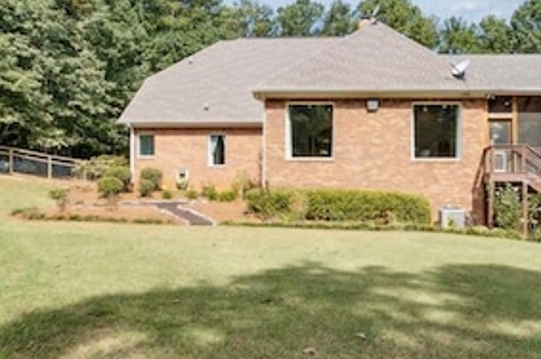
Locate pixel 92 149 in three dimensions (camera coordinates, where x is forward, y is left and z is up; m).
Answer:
(31.55, 9.21, 1.57)

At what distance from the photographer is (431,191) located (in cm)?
1561

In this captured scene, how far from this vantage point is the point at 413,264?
27.7 ft

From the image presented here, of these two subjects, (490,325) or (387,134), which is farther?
(387,134)

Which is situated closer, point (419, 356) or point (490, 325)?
point (419, 356)

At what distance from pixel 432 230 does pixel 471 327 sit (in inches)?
336

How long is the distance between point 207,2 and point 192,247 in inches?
1332

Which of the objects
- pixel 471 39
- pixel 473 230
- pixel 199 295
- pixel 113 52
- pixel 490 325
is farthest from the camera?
pixel 471 39

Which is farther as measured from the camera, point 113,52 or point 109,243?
point 113,52

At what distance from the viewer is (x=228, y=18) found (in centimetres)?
4192

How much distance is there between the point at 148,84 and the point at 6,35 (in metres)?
6.73

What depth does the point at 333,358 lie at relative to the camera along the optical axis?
434cm

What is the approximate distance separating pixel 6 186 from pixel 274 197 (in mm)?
11322

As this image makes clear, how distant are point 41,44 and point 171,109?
9.07 metres

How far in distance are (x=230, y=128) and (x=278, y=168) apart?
15.8 ft

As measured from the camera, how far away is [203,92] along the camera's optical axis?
22.6 metres

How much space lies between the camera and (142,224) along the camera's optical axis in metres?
14.0

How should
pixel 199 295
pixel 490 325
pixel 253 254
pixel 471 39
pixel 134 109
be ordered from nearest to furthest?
pixel 490 325, pixel 199 295, pixel 253 254, pixel 134 109, pixel 471 39

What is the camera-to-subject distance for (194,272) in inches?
296

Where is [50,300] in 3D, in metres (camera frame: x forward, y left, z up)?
(5.85, 2.10, -1.20)

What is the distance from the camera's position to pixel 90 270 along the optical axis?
24.3 feet

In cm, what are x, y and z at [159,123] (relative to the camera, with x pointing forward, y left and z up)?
(2168, 398, 211)

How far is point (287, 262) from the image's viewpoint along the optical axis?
27.6ft
